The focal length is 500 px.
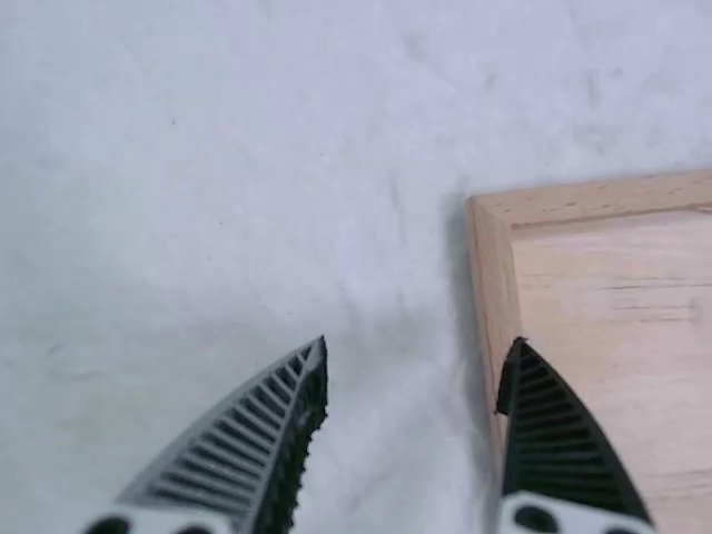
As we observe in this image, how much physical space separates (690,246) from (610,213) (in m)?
0.026

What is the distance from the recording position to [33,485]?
141 millimetres

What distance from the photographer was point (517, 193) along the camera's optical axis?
145 millimetres

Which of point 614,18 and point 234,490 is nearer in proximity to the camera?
point 234,490

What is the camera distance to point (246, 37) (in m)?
0.153

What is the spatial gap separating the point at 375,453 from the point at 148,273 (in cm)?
8.4

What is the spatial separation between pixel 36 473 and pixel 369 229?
0.117 m

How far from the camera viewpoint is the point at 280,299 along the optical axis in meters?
0.146

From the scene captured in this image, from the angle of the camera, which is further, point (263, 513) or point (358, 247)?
point (358, 247)

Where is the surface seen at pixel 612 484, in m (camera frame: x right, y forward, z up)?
(0.042, 0.083, -0.036)

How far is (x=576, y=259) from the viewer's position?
0.148 metres

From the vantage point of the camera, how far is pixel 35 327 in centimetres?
14.5

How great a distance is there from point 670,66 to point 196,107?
5.67 inches

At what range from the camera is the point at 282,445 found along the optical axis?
0.090 m

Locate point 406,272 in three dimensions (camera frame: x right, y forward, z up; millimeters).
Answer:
(15, 147, -1)

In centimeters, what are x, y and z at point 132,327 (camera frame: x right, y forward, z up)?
(-6.4, 14.5, -1.7)

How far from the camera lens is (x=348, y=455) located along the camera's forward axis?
0.143 meters

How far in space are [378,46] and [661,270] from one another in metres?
0.107

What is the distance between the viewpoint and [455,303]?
0.147m

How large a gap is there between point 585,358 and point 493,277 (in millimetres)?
37
